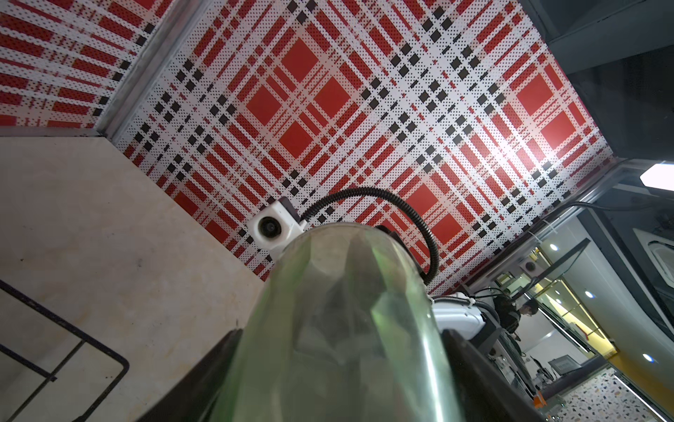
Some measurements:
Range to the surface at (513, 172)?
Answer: The surface at (513, 172) appears at a camera distance of 25.8 inches.
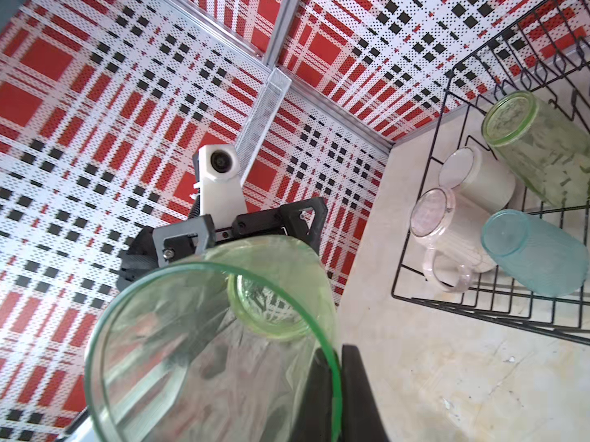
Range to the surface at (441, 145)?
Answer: The surface at (441, 145) appears at a camera distance of 24.4 inches.
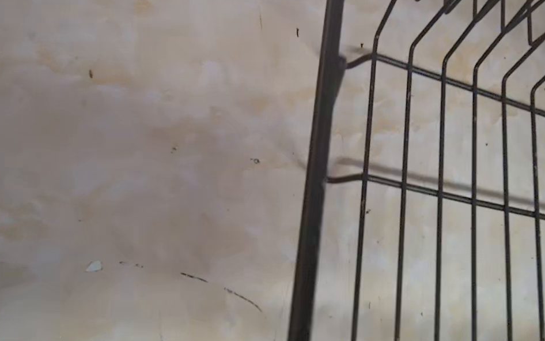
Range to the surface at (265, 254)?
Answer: The surface at (265, 254) appears at a camera distance of 8.9 inches.
